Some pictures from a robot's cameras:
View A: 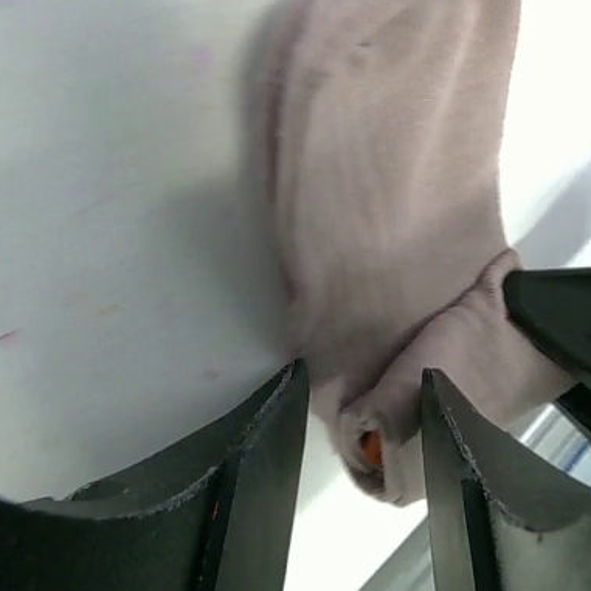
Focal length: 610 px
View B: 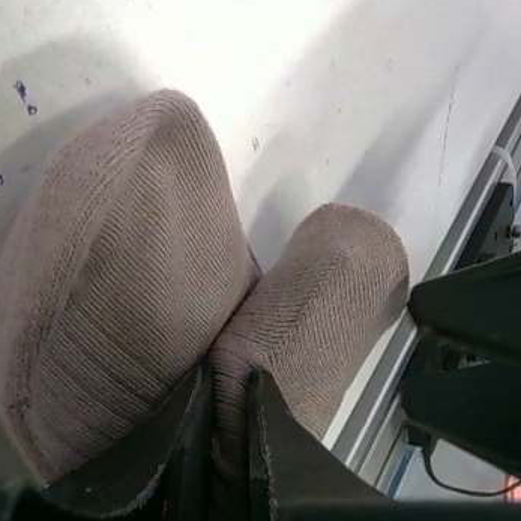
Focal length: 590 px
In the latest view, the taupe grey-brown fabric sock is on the left.
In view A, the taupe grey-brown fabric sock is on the right.
